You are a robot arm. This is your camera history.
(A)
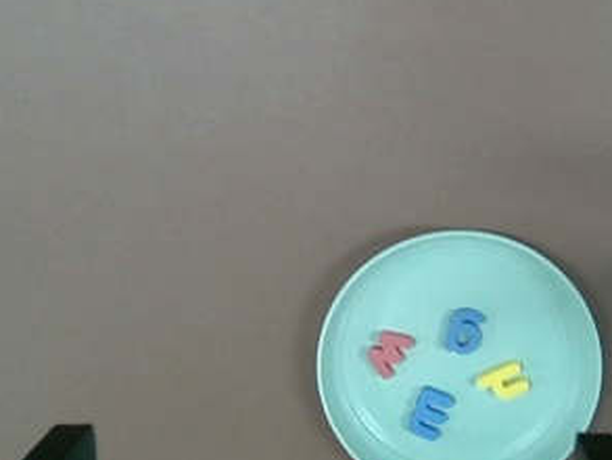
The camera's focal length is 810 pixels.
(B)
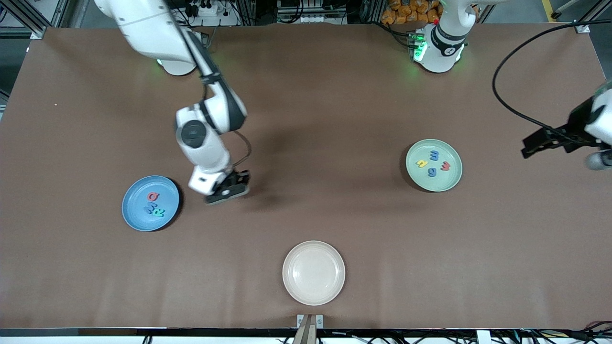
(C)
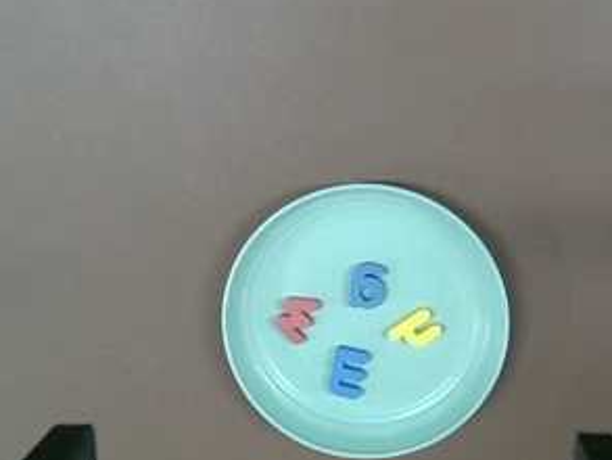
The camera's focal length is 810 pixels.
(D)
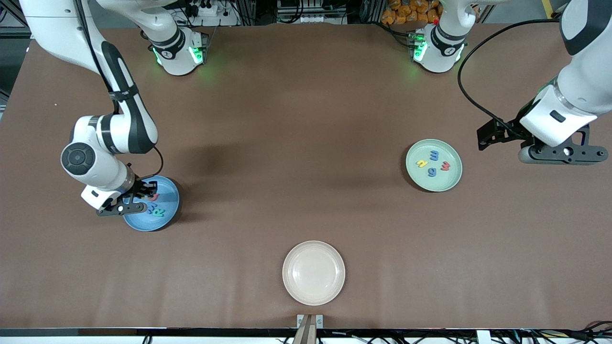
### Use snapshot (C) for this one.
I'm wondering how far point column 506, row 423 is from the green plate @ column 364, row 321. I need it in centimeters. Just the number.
13.2

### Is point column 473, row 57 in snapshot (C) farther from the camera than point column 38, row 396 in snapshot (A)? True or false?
false

